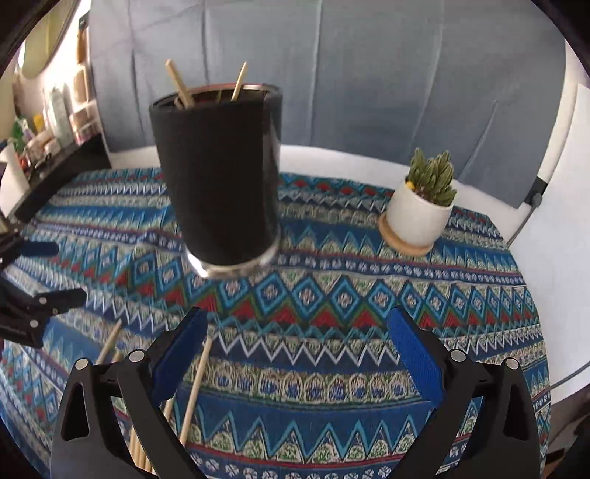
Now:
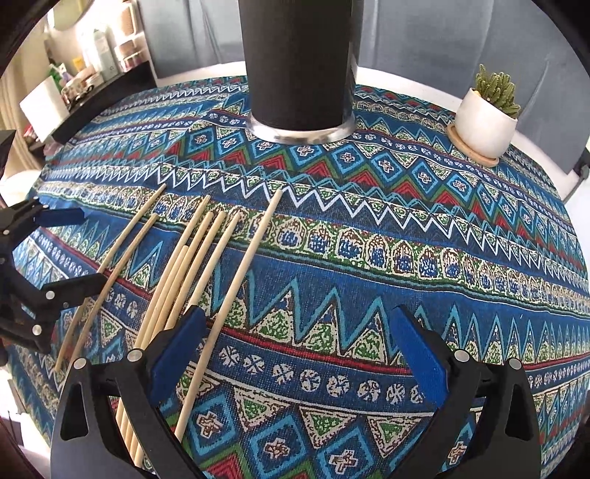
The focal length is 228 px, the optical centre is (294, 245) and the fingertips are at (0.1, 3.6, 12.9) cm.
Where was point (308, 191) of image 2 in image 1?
[235, 337]
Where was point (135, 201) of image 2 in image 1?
[100, 332]
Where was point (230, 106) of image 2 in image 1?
[167, 223]
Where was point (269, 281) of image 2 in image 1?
[212, 413]
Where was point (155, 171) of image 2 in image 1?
[109, 303]
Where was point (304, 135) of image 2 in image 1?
[231, 269]
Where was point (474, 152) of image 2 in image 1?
[405, 245]
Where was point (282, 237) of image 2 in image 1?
[217, 380]
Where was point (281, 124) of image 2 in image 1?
[210, 259]
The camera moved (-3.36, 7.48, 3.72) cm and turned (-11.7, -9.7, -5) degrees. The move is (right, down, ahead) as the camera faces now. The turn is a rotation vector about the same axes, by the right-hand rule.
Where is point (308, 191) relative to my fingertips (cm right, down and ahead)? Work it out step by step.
Same point in image 1: (235, 337)
Lens distortion: too large to triangulate
Depth by eye: about 16.0 cm
Right of the camera = (x - centre x) * depth / focal length = (308 - 294) * 16.0 / 228 = 1.0 cm
Down from the camera = (y - centre y) * depth / focal length = (191 - 245) * 16.0 / 228 = -3.8 cm
Offset = (right, down, depth) - fingertips = (1.0, -3.8, 16.0) - (0.1, 3.6, 12.9) = (0.9, -7.4, 3.1) cm
Between the fingers? no
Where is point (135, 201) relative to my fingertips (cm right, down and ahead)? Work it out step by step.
Same point in image 1: (100, 332)
Lens distortion: too large to triangulate
Depth by eye: about 16.1 cm
Right of the camera: about -13.9 cm
Down from the camera: about -3.8 cm
Offset = (right, down, depth) - fingertips = (-13.9, -3.8, 16.1) - (0.1, 3.6, 12.9) = (-14.0, -7.4, 3.2) cm
Between the fingers? no
